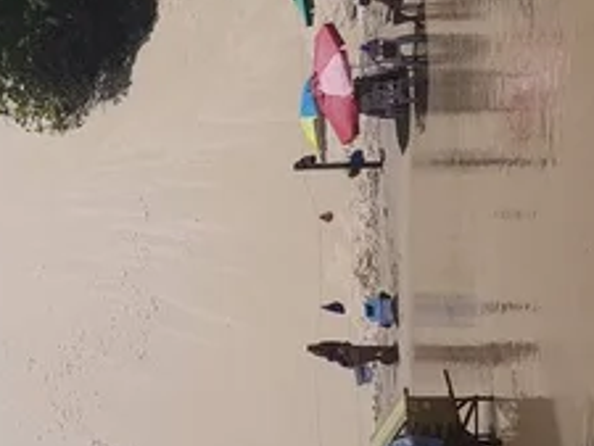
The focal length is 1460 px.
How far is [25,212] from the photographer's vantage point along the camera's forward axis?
27.6 meters

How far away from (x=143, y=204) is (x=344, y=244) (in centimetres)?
638

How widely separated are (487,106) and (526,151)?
4.35 feet

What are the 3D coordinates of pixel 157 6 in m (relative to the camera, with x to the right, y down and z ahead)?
(-2.24, -3.47, 23.33)

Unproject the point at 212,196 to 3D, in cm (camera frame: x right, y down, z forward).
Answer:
(-124, -39, 2147)

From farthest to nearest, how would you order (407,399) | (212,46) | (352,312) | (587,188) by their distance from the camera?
(212,46) > (352,312) > (407,399) > (587,188)

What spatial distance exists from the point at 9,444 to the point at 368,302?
12144 millimetres

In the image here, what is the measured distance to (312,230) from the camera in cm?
1875

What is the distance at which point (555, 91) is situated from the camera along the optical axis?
12.1m

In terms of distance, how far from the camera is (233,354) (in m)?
19.9

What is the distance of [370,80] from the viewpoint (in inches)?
667

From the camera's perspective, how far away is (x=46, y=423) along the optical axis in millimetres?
25475

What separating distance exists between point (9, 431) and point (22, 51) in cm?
761

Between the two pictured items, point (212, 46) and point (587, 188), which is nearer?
point (587, 188)

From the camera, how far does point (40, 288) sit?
87.3 ft

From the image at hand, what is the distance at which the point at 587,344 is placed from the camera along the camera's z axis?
11.4 metres

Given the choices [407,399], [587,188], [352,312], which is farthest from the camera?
[352,312]

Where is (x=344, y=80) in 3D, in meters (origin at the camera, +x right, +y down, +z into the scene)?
(0.52, -1.60, 16.62)

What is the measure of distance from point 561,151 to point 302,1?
6747 millimetres

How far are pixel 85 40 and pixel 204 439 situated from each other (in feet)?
25.2

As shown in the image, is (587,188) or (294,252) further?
(294,252)

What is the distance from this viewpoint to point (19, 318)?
89.0 feet

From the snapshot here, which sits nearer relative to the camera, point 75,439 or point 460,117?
point 460,117
